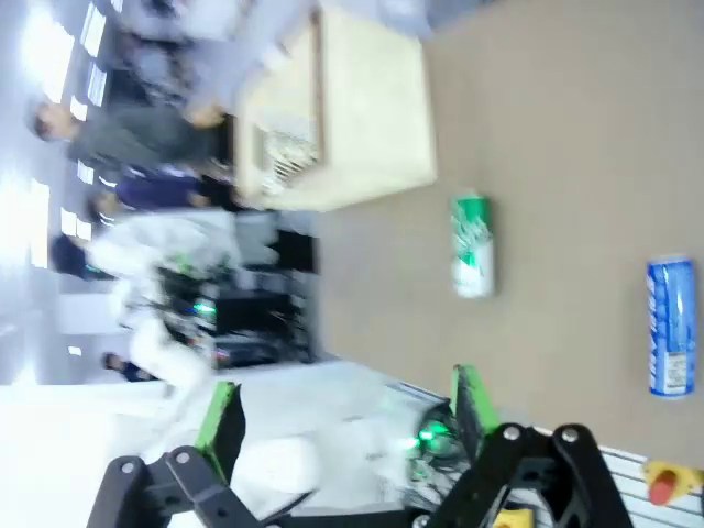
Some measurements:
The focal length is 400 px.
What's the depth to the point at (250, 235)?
about 1.78 meters
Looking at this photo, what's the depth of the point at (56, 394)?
about 1.27 meters
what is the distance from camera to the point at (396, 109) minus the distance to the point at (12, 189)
about -1.80 meters
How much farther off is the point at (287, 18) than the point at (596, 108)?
about 2.74 meters
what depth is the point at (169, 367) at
about 0.77 meters
